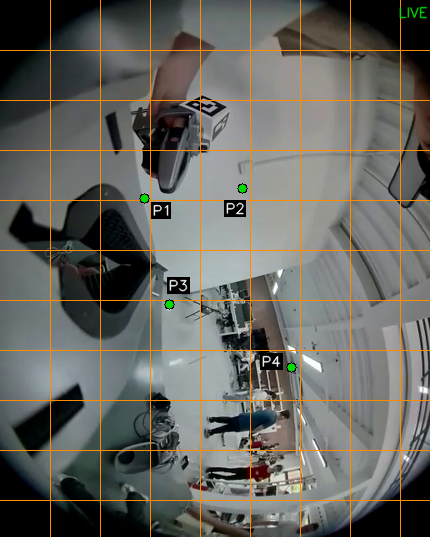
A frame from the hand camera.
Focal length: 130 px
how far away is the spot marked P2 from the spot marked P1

About 0.78 metres apart.

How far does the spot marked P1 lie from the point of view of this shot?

Somewhere near 0.84 metres.

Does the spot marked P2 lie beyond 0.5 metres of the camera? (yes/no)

Yes.

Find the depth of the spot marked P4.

Approximately 4.23 metres.

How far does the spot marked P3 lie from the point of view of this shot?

The depth is 2.19 metres.

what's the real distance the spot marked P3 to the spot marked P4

The distance is about 5.86 metres.

